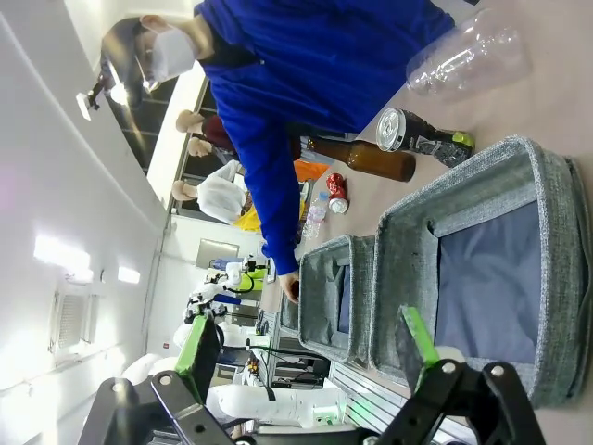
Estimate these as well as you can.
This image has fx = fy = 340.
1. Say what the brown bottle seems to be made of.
Brown glass
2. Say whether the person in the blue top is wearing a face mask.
Yes, they are.
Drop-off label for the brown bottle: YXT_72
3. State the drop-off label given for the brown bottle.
The drop-off label for the brown bottle is YXT_72.
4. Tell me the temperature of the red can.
The photo can't show how warm or cold the red can is.
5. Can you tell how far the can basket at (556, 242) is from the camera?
Approximately 19.3 centimeters.
